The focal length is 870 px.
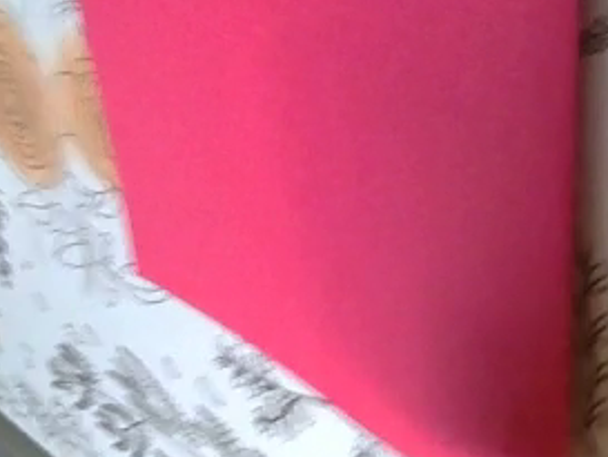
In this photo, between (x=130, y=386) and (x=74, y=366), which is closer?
(x=130, y=386)

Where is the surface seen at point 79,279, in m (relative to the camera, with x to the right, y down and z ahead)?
(-0.048, 0.011, 0.193)

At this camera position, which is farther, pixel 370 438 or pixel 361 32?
pixel 370 438

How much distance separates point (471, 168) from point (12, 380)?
0.211 metres

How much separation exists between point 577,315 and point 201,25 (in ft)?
0.210

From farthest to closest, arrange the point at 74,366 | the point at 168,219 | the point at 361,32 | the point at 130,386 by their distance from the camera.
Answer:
the point at 74,366 → the point at 130,386 → the point at 168,219 → the point at 361,32

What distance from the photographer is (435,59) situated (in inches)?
3.47

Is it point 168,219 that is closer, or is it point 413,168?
point 413,168

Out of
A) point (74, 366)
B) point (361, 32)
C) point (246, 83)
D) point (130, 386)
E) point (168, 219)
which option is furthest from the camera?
point (74, 366)

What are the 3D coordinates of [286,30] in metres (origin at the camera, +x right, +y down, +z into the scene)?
(-0.002, -0.024, 0.105)

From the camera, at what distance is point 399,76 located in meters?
0.093

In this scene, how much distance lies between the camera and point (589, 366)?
0.089m

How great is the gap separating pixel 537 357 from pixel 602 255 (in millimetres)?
16

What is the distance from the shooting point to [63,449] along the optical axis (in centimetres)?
25.3

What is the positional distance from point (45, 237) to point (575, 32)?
0.489 ft

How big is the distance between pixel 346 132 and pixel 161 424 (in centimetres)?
10.6

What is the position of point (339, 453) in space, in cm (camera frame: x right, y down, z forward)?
(0.6, 3.5, 13.6)

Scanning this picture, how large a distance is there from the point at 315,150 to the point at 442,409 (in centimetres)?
3.6

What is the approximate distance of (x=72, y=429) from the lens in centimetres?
23.8

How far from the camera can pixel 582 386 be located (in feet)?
0.298

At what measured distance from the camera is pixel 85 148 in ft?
0.541

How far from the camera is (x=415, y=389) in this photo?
4.42 inches

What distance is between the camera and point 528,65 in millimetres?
79
